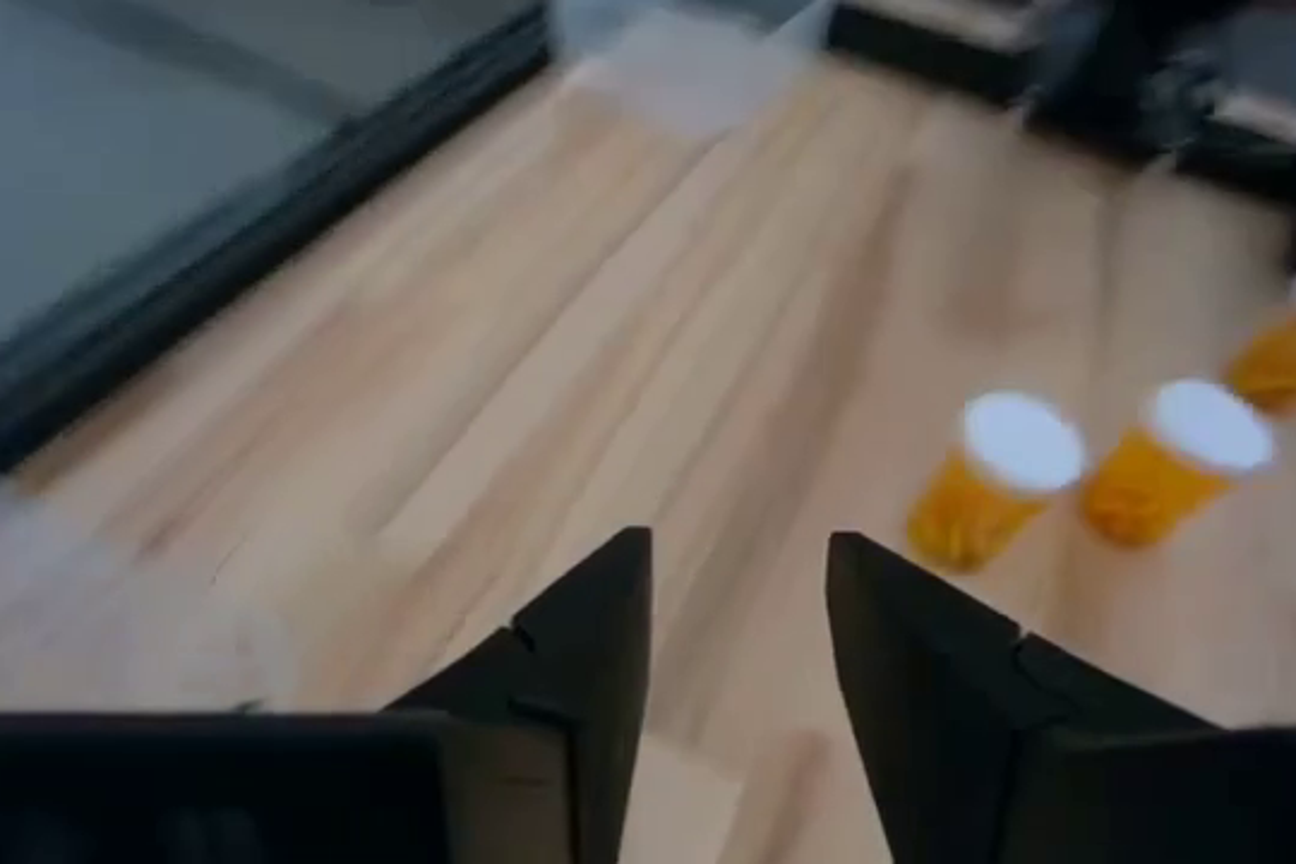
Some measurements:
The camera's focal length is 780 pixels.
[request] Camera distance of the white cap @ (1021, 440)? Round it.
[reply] About 28 cm.
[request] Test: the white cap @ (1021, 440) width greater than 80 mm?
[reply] no
